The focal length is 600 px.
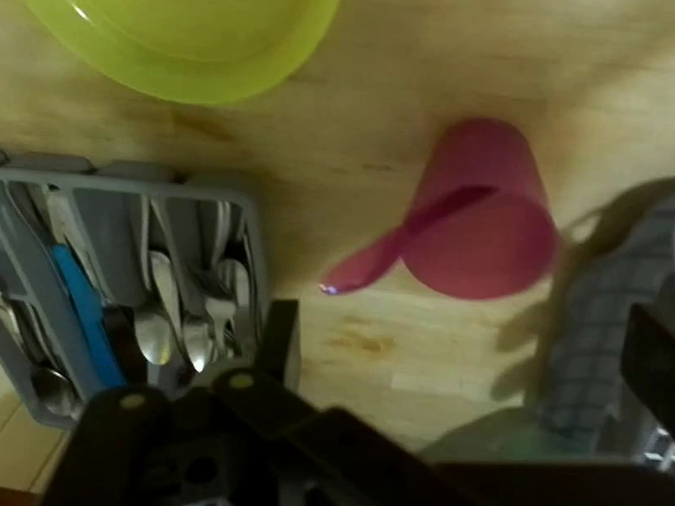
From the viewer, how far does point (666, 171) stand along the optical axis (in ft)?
1.118

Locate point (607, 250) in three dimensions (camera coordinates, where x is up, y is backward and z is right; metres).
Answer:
(0.002, -0.384, 0.172)

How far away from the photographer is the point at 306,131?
0.370 meters

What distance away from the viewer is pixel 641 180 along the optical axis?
1.138 ft

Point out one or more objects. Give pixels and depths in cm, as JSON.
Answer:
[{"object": "yellow plate", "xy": [188, 28], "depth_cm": 33.8}, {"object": "pink cup", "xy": [489, 242], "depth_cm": 32.3}, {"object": "pink strip", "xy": [361, 267], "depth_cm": 27.3}]

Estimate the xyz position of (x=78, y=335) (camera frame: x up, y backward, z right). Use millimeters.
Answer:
(-70, -510, -217)

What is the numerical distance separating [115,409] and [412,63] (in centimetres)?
27.0

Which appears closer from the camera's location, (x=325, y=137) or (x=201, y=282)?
(x=325, y=137)

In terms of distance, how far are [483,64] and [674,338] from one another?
8.68 inches

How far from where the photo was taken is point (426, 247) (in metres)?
0.313

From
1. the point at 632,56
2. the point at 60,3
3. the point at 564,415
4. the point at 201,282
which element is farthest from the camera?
the point at 564,415

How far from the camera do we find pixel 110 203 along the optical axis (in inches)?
16.42

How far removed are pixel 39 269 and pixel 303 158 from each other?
0.225 meters

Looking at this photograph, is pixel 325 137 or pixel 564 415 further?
pixel 564 415

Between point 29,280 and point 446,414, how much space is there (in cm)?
35.8

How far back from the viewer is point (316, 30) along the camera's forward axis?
306 millimetres

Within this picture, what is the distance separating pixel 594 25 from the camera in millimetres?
297

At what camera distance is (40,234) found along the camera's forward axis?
1.451 feet
